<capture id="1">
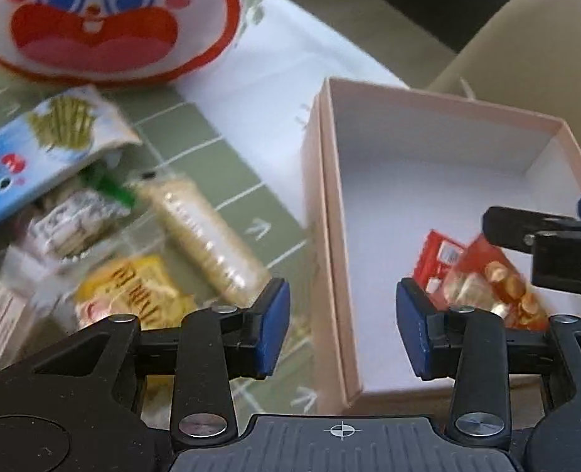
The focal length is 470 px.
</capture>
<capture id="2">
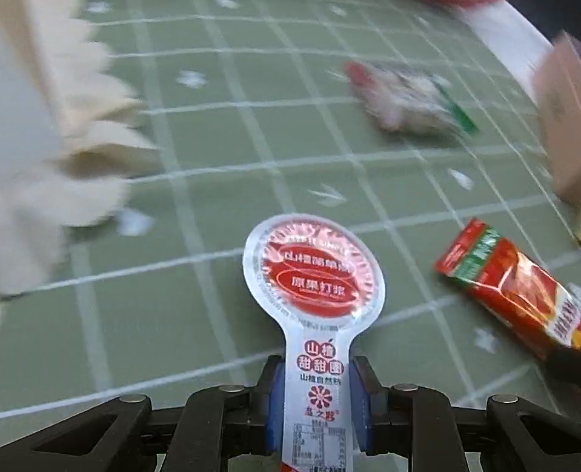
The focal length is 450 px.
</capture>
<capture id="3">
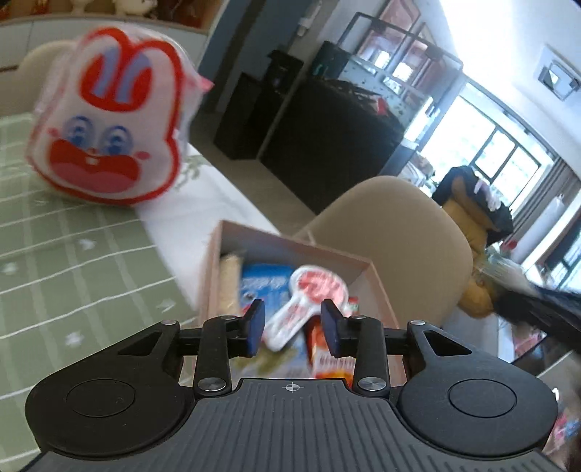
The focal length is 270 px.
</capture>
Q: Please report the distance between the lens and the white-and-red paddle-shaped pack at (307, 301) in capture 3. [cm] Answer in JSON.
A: {"estimate_cm": 24.3}
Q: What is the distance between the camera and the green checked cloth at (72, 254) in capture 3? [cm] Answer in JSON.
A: {"estimate_cm": 21.1}
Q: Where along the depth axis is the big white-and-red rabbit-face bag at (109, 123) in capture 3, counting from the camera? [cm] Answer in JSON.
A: {"estimate_cm": 21.4}
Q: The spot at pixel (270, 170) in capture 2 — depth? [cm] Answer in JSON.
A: {"estimate_cm": 23.0}
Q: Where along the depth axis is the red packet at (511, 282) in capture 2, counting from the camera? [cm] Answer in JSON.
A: {"estimate_cm": 20.7}
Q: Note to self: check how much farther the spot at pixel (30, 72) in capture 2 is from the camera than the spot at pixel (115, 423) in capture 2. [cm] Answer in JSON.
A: {"estimate_cm": 13.2}
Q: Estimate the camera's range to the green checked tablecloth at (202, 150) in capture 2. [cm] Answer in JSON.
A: {"estimate_cm": 22.5}
